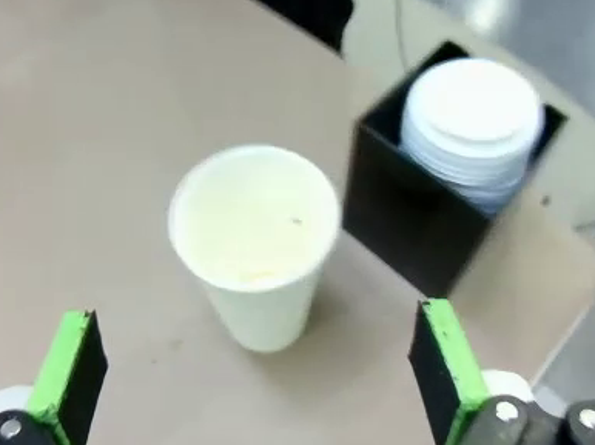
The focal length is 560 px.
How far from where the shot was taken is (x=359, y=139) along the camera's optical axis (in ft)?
1.20

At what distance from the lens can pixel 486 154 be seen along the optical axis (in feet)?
1.12

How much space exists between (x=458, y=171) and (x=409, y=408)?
18.0 centimetres

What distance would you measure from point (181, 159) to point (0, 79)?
0.848 ft

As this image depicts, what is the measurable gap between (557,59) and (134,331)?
1.83 m

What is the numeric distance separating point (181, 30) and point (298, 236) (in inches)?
13.35

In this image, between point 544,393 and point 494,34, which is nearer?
point 544,393

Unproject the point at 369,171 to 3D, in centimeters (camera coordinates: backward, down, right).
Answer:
(-38.4, -3.4, 5.0)

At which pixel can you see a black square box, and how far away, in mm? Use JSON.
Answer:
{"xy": [433, 202], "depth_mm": 353}

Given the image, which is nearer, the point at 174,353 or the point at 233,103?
the point at 174,353

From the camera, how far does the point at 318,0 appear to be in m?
0.74

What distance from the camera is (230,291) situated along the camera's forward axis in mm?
283

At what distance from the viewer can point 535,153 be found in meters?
0.37

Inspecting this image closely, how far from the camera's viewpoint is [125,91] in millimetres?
550

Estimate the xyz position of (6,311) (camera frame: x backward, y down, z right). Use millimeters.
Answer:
(-435, 82, -248)

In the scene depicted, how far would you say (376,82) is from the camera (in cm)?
55.4

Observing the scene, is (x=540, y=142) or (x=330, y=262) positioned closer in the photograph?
(x=540, y=142)

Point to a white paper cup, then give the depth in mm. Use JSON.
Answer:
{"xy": [255, 242], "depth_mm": 371}

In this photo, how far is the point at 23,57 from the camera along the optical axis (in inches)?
22.85
